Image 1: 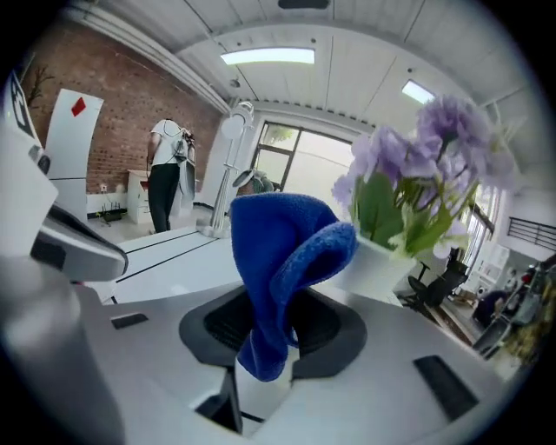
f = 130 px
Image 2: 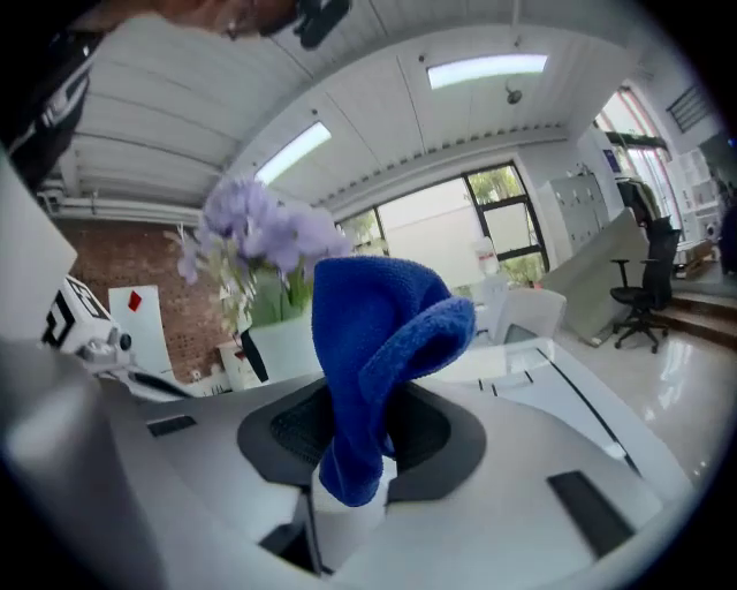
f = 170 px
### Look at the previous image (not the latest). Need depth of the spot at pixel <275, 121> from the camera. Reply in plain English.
Looks like 2.77 m.

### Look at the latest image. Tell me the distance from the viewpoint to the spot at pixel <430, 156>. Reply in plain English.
The camera is 2.26 m from the spot at pixel <430, 156>.

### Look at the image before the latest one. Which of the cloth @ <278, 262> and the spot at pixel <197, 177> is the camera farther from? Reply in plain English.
The spot at pixel <197, 177> is further away.

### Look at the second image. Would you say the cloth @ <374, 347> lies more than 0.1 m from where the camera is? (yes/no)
no

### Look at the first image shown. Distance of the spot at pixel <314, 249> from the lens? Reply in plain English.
The depth is 0.07 m.

